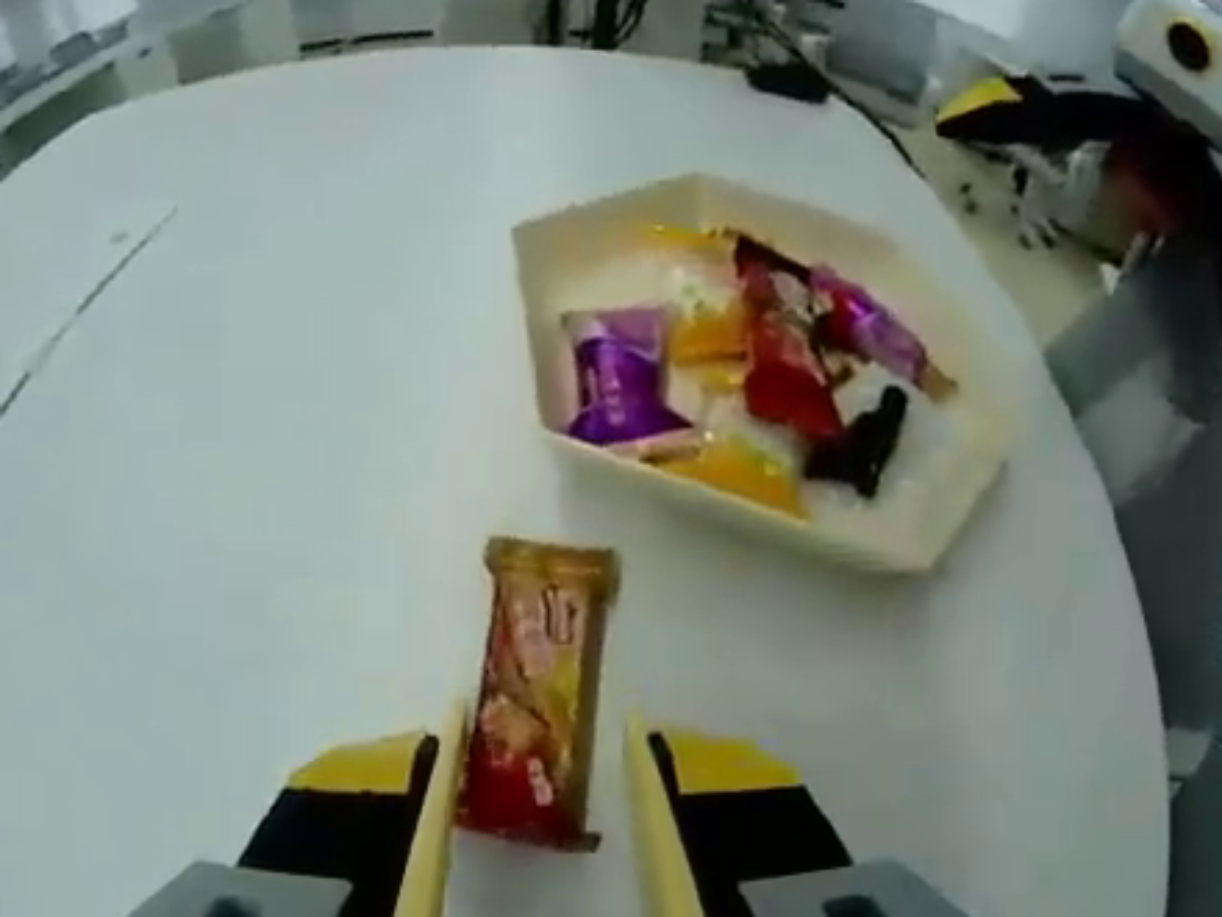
Question: For reaching the orange-wrapped snack bar at [537, 690], does the white worktop at [159, 523] go up or down in the picture?
Answer: down

Question: So if the orange-wrapped snack bar at [537, 690] were to go to where the cream six-sided tray at [909, 537] is, what's that move in the camera's left/right, up/down and forward/back? In meters, please. Positive means right and down and forward.
Answer: 0.118, -0.034, 0.019

Question: Is the orange-wrapped snack bar at [537, 690] narrow enough to grasp if the fingers open to 0.018 meters? (yes/no)
Answer: No.

Question: If the robot picked up the orange-wrapped snack bar at [537, 690], which horizontal direction would it need to carry it to reach the white worktop at [159, 523]?
Answer: left

